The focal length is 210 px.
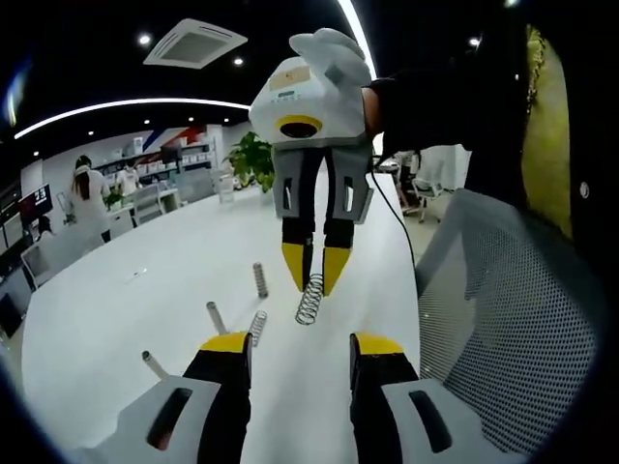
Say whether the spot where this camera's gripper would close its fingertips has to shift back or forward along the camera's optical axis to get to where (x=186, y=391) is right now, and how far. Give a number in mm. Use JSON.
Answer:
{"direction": "back", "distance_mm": 68}

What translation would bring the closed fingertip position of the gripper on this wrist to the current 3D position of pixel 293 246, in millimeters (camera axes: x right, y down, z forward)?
(-13, -53, 57)

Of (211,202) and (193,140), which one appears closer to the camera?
(211,202)

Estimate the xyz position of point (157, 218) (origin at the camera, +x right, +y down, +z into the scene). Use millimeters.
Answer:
(-831, -117, 927)

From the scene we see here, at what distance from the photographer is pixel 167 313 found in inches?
10.40

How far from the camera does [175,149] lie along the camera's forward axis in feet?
10.626

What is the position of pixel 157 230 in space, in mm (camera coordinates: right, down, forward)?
(-642, -40, 719)

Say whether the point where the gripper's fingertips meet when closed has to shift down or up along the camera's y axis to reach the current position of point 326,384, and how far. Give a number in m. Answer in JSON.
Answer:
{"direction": "down", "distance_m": 0.085}

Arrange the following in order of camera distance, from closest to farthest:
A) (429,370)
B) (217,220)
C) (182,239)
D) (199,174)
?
(429,370) < (182,239) < (217,220) < (199,174)

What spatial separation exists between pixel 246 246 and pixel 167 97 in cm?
469.7

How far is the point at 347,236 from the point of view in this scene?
0.158 metres

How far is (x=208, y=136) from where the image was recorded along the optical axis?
218.83 inches

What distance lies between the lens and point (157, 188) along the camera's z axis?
238.6cm

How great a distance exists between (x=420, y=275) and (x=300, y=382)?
0.278 metres

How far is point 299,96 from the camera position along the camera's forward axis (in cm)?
9.0

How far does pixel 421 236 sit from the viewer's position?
2313 millimetres

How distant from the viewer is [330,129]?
117 millimetres

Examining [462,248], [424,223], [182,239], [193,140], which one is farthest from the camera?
[193,140]

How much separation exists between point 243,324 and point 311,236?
166 mm

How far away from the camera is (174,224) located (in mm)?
763

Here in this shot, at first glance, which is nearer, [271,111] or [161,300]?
[271,111]

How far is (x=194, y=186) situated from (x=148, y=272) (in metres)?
3.036

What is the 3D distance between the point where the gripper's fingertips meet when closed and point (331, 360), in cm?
10.9

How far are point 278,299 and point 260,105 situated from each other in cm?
26.2

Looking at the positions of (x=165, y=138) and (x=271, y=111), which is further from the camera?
(x=165, y=138)

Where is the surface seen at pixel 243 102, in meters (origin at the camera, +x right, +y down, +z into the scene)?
(-1.721, -3.818, 4.580)

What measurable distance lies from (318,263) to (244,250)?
0.607 ft
